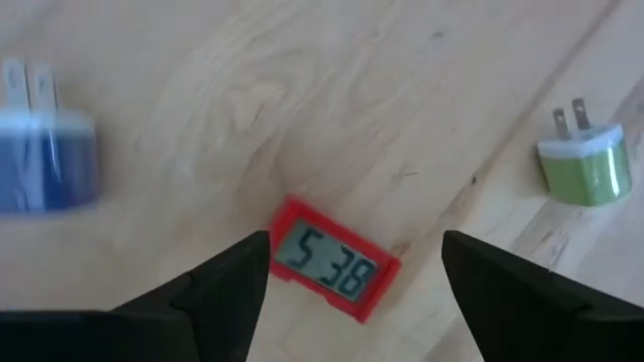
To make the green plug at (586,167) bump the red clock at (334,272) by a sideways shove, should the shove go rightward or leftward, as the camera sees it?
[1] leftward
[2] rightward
[1]
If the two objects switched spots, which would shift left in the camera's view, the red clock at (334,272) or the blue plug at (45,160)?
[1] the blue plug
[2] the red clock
[2]
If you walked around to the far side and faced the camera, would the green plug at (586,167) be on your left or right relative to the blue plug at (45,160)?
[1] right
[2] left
[2]
